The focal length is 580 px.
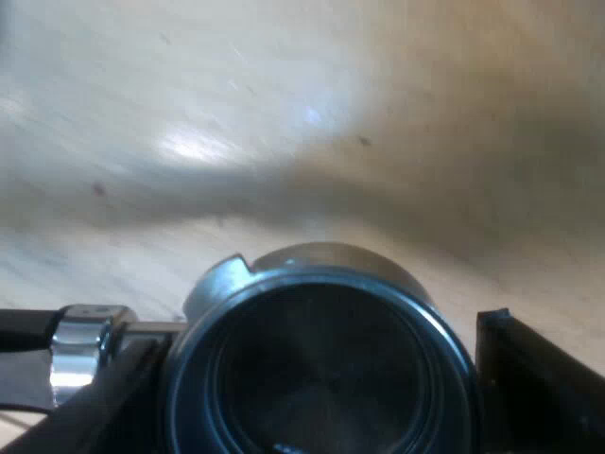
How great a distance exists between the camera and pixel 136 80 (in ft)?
0.67

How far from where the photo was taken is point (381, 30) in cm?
18.9

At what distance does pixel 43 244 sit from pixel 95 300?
0.03 meters

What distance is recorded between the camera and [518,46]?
0.606 feet

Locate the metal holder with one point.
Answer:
(318, 285)

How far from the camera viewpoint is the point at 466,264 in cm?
21.0

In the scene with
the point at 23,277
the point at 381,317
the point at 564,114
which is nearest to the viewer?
the point at 381,317

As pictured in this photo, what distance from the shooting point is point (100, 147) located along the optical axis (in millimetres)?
215

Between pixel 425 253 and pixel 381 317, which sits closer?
pixel 381 317

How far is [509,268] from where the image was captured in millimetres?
209

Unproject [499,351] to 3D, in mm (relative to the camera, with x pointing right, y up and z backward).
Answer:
(34, -20, -104)

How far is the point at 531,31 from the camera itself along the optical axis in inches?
7.21

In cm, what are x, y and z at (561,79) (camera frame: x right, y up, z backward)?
(8.0, 5.0, -18.6)

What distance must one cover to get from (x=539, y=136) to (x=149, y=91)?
5.30 inches

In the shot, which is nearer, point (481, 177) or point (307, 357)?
point (307, 357)

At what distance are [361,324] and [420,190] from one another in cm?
9.3

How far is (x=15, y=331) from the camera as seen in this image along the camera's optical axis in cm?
13.4

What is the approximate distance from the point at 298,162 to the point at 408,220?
0.148 feet
